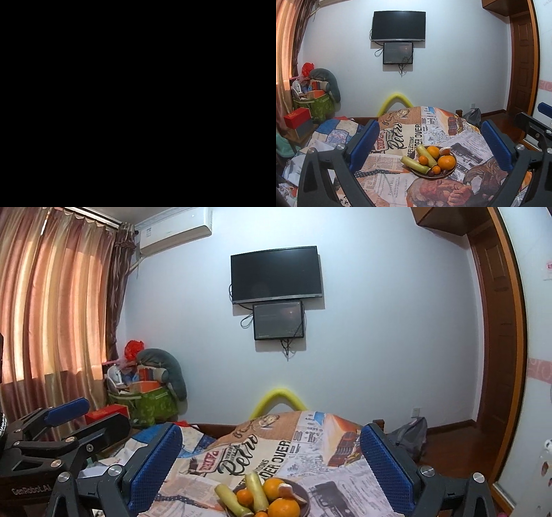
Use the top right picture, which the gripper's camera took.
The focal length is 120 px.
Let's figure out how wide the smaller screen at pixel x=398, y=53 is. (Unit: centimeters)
About 40.4 cm across.
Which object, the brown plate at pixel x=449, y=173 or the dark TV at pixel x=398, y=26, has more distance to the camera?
The dark TV is farther.
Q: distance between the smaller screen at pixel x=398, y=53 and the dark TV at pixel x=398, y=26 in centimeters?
Roughly 37.5 cm.
